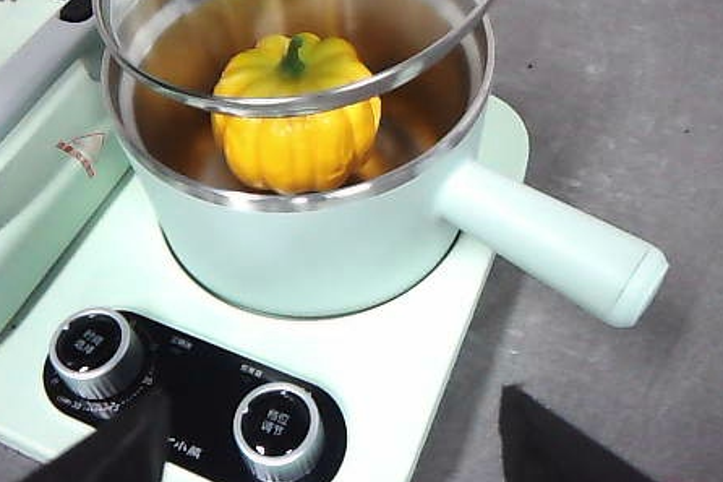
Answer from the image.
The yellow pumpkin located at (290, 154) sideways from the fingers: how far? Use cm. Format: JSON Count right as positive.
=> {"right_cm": -1.8}
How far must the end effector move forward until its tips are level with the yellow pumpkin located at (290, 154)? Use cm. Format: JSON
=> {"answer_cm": 21.5}
